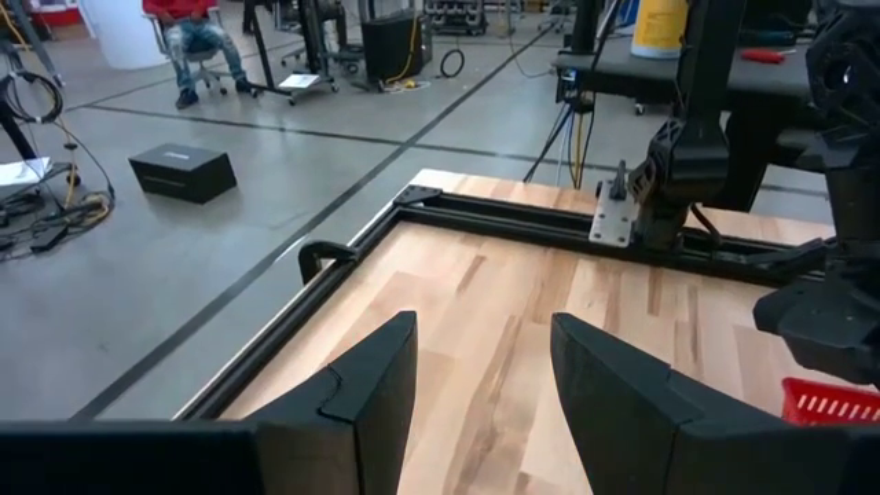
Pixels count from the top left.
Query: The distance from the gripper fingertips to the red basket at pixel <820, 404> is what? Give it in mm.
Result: 388
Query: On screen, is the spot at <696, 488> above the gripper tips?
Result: no
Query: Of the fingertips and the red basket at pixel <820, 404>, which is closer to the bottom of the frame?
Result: the red basket at pixel <820, 404>
